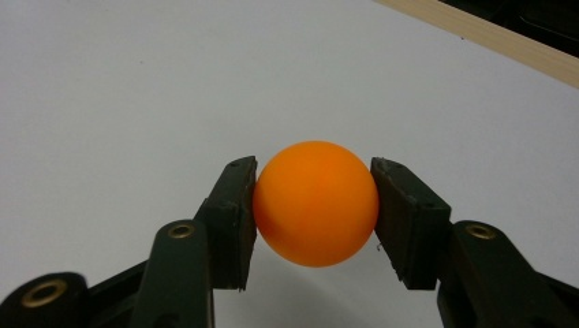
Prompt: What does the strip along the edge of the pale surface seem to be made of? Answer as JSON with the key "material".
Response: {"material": "wood"}

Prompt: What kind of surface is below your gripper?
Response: It is a plain, pale grey or white flat surface with a light wooden edge in one corner.

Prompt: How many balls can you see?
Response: There is one ball.

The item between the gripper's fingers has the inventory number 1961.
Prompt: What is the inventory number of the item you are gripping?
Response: Inventory number 1961

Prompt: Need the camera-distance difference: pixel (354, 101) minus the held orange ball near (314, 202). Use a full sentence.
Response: The front-to-back separation from the held orange ball near (314, 202) back to pixel (354, 101) is 5.3 inches.

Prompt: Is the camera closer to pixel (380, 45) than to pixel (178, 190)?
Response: Nope

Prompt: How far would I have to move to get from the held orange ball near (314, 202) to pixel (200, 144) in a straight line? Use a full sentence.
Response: Measured point to point, the held orange ball near (314, 202) and pixel (200, 144) are 4.9 inches apart.

